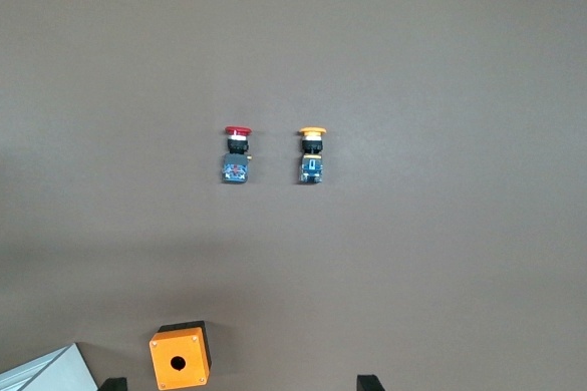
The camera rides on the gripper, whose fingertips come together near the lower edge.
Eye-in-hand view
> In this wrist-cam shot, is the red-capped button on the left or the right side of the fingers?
left
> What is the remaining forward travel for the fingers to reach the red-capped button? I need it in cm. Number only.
40.8
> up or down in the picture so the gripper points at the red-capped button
up
